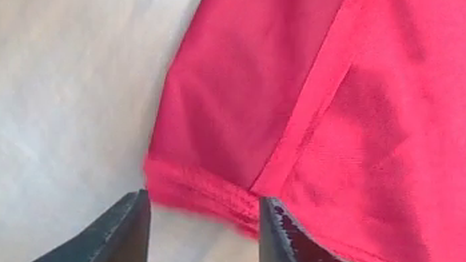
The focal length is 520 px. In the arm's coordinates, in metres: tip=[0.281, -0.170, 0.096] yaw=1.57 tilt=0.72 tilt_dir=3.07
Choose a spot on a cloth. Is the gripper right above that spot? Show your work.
Cloth: pixel (363, 68)
Where the gripper would land: (198, 154)
Error right in the image ≈ 0.074 m
Error up in the image ≈ 0.038 m
Image right, in the arm's axes = (cos(yaw), sin(yaw)) = (cos(1.57), sin(1.57)) = (0.001, 1.000)
Image up, in the arm's axes = (-sin(yaw), cos(yaw)) = (-1.000, 0.001)
Move = error right · image right + error up · image up = 0.074 · (0.001, 1.000) + 0.038 · (-1.000, 0.001) = (-0.038, 0.074) m
New position = tip + move = (0.281, -0.170) + (-0.038, 0.074) = (0.243, -0.096) m
Length of the move = √((-0.038)² + 0.074²) = 0.083 m
Lined up (within 0.02 m)? 0.083 ≥ 0.02, so no
